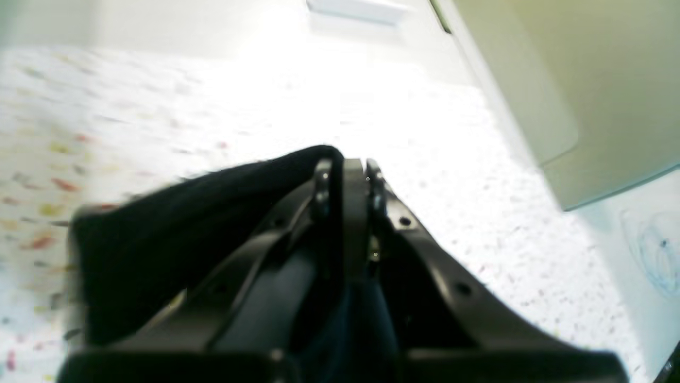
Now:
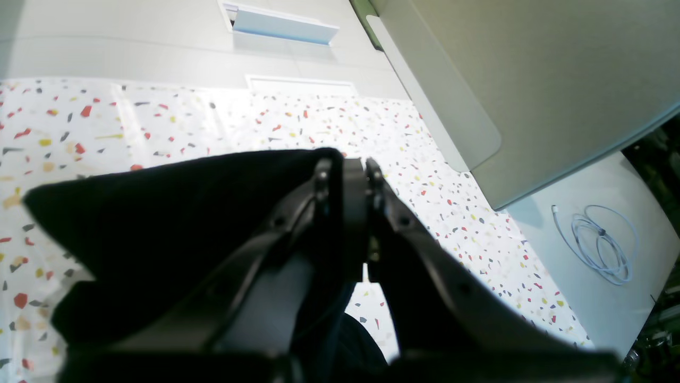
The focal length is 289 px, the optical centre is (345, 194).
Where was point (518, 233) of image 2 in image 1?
[586, 238]
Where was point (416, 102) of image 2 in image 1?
[485, 90]
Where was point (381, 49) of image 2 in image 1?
[451, 31]
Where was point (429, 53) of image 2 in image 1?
[502, 37]
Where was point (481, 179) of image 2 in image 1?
[550, 176]
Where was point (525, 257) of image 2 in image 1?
[589, 264]
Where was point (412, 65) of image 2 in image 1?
[481, 49]
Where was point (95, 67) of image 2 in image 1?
[184, 45]
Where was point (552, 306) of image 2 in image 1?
[612, 317]
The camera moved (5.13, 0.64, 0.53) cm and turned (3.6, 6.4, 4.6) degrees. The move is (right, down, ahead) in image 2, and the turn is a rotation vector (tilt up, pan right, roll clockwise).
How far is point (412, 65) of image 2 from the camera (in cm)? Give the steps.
In image 1: (481, 49)
Lens distortion: small
Without the rotation = (481, 49) rotated by (-3.6, -6.4, -4.6) degrees = (430, 68)
Parallax in x = 430 - 412 = 18 px
Pixels from centre = 430 - 345 = 85 px
Depth = (focal length * move right - pixels from centre * move ahead) / parallax = (289 * 5.13 - 85 * 0.53) / 18 = (1482.57 - 45.05) / 18 = 1437.52 / 18 = 79.9 cm
